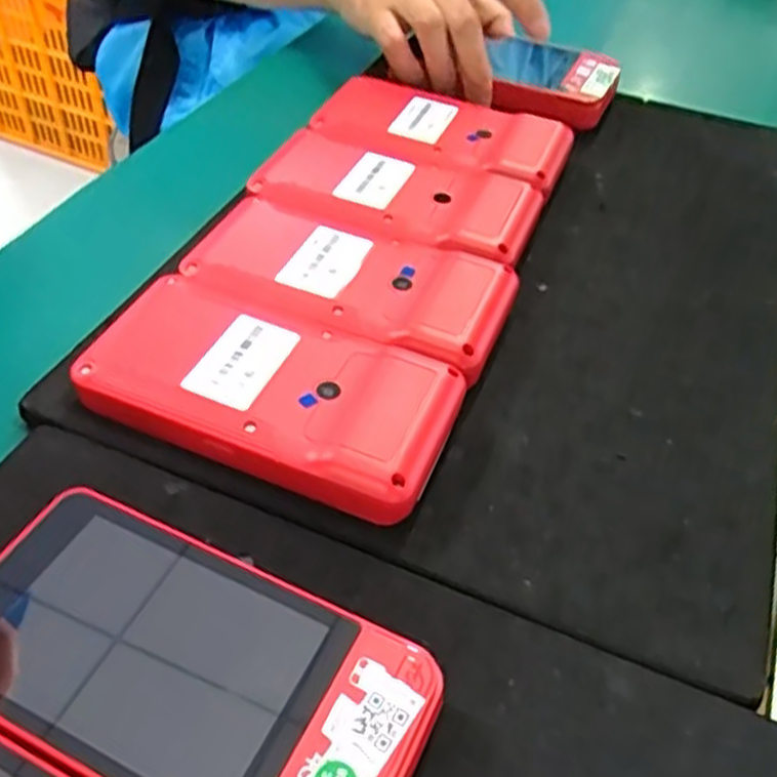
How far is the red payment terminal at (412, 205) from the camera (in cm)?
34.9
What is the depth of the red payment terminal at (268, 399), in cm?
26.8
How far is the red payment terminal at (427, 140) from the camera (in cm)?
38.7
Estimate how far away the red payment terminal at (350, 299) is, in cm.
30.8
